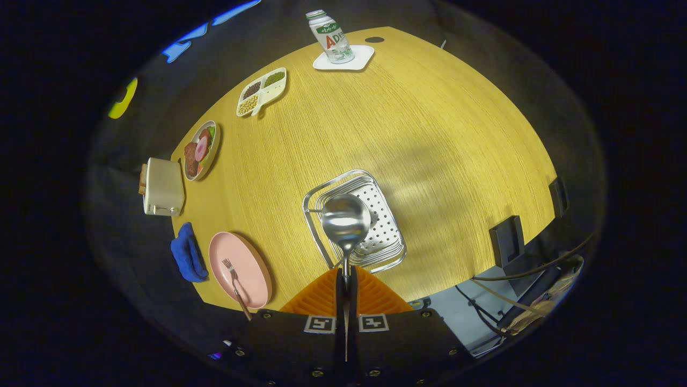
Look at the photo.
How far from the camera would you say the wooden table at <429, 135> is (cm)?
23.4
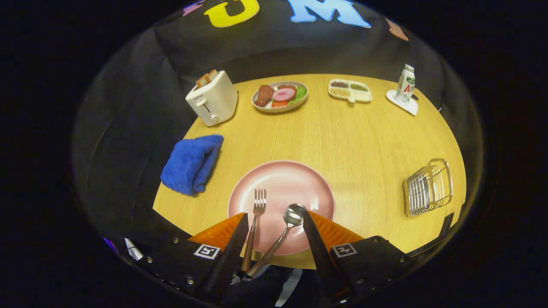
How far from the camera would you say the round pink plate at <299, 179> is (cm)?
27.2
